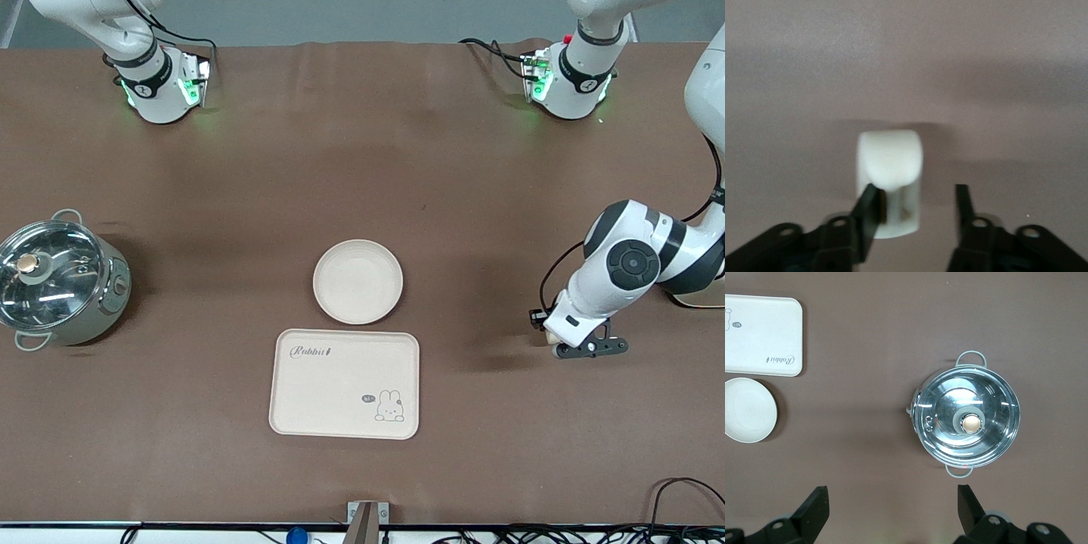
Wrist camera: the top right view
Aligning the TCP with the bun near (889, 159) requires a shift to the left.
